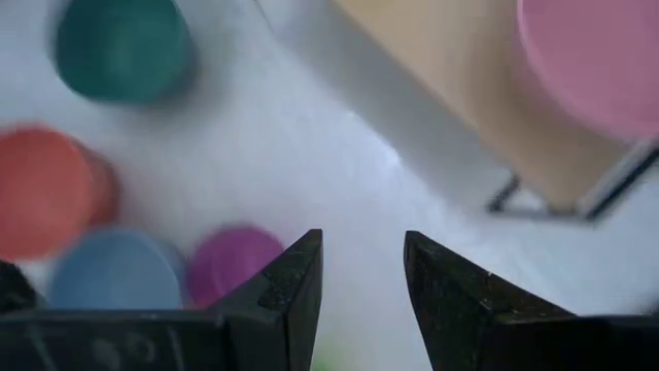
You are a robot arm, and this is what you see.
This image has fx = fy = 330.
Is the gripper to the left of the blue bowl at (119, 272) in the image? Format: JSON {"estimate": false}
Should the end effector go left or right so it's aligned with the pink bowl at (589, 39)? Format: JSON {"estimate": "right"}
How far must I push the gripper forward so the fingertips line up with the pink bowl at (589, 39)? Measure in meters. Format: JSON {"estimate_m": 0.144}
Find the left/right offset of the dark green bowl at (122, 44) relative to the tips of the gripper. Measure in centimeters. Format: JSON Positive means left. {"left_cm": 26.6}
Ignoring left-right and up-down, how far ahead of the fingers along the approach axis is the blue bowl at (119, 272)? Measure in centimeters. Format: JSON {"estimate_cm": 23.9}
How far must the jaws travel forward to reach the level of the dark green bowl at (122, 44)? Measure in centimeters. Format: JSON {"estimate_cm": 33.8}
